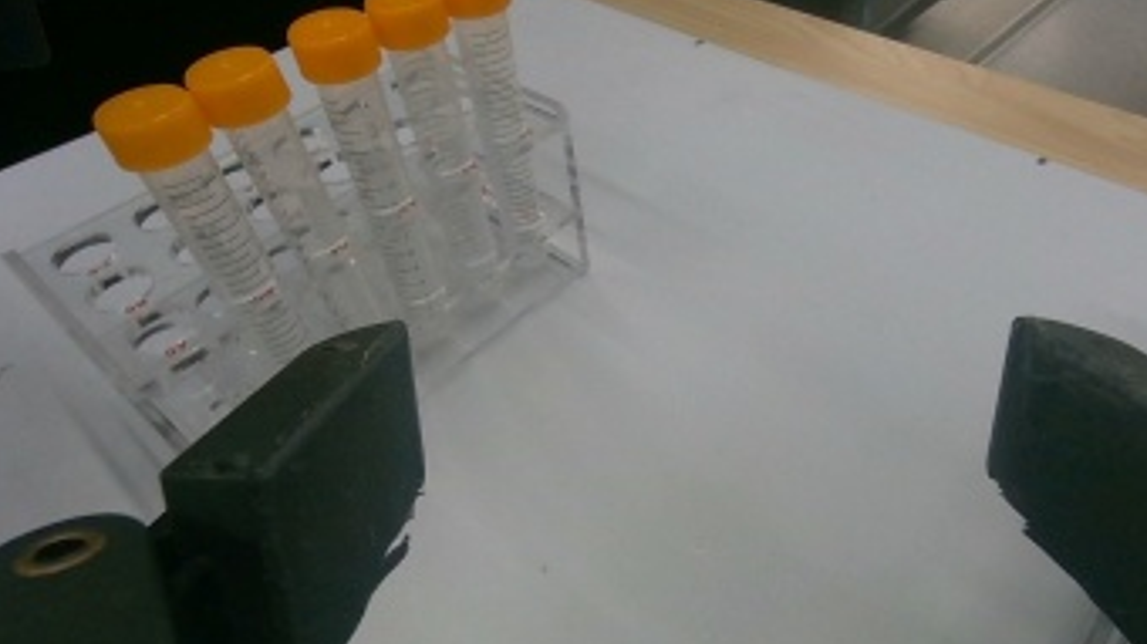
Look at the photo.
true width of the orange cap at pixel (150, 123): 2 cm
